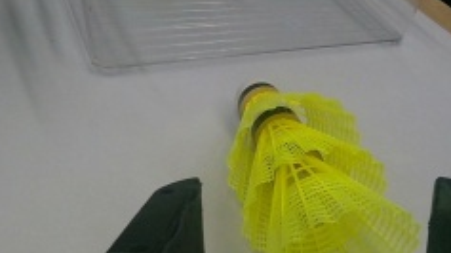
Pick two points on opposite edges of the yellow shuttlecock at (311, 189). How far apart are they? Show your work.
True size: about 6.1 cm
Edge pixels: (243, 211), (381, 168)
Size in pixels = sqrt((381 - 243)^2 + (211 - 168)^2) = 145 px
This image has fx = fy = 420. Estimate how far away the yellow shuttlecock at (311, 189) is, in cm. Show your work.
Depth = focal length * true size / size in pixels = 420 * 6.1 / 145 = 17.7 cm
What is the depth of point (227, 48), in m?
0.296
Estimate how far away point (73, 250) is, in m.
0.175
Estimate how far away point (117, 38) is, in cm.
27.5
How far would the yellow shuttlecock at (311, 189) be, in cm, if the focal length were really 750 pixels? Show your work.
Depth = focal length * true size / size in pixels = 750 * 6.1 / 145 = 31.6 cm
